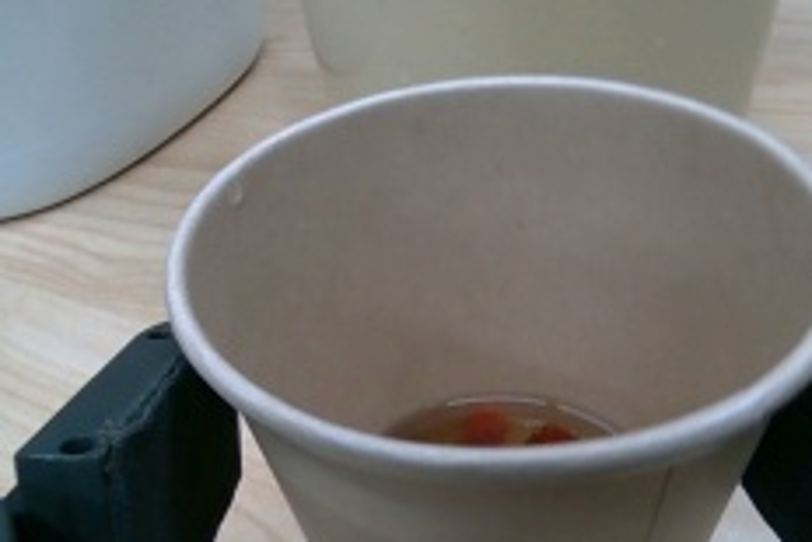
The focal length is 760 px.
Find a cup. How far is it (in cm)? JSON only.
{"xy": [509, 236], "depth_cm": 11.3}
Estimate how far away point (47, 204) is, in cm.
25.2
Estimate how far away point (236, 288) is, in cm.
8.8
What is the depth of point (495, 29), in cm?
17.4
